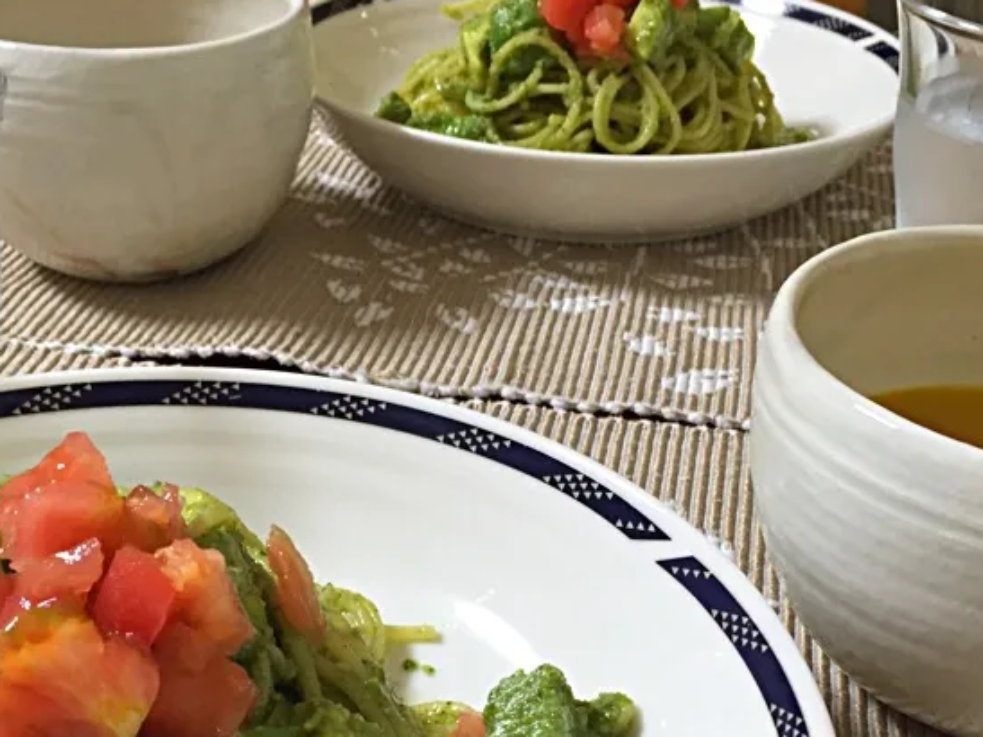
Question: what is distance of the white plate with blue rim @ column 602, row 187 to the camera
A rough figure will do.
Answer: 68 cm

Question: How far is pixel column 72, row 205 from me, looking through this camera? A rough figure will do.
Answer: 64 cm

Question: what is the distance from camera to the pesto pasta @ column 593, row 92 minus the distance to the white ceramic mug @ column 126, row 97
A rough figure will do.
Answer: 10 cm

